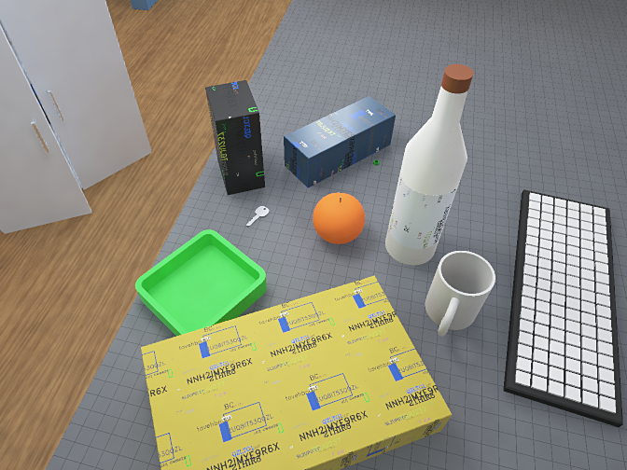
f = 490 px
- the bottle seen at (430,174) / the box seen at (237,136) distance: 301 mm.
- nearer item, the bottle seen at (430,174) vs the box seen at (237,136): The bottle.
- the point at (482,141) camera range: 925 mm.
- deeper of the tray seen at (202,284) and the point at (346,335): The tray seen at (202,284).
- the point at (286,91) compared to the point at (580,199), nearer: The point at (580,199).
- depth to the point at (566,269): 725 mm.
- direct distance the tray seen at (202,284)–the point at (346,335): 234 mm.
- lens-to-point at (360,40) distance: 1148 mm.
